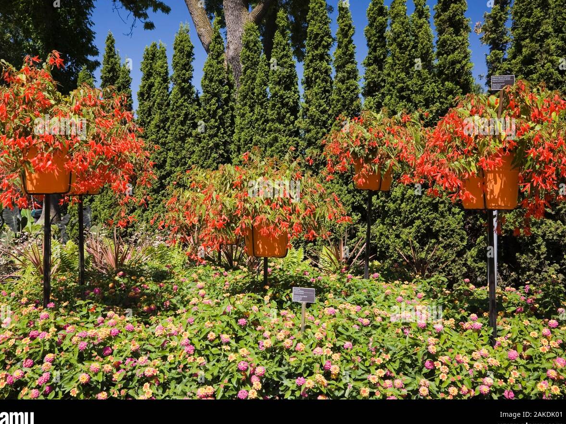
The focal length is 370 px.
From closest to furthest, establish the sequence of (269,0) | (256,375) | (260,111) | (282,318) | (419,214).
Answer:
(256,375) < (282,318) < (419,214) < (260,111) < (269,0)

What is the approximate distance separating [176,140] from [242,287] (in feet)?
17.8

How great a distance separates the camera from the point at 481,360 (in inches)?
99.3

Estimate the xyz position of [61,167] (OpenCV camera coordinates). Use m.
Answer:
(-1.77, -0.36, 2.93)

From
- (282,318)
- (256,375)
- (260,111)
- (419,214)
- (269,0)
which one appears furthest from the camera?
(269,0)

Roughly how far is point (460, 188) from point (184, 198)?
290 cm

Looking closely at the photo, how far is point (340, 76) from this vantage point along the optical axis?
648 centimetres

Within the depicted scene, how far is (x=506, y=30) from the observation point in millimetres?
5481

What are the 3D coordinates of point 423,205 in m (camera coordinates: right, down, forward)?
(2.12, -0.10, 5.67)

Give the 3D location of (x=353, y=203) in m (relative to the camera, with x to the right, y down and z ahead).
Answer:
(1.19, -0.15, 6.27)

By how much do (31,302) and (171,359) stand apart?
7.38 ft

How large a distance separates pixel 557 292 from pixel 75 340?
14.8 feet

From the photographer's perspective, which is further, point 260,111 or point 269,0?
point 269,0

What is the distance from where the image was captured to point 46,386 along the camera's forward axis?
224cm

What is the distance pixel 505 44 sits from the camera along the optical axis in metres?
5.60

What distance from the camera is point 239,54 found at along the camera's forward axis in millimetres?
8200

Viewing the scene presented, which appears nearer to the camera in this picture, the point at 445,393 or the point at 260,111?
the point at 445,393

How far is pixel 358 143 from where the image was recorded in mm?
4296

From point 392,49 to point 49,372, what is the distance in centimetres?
615

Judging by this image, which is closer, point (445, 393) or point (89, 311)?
point (445, 393)

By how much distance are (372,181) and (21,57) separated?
12434mm

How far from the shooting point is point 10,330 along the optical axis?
280 cm

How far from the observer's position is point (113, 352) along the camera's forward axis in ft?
8.47
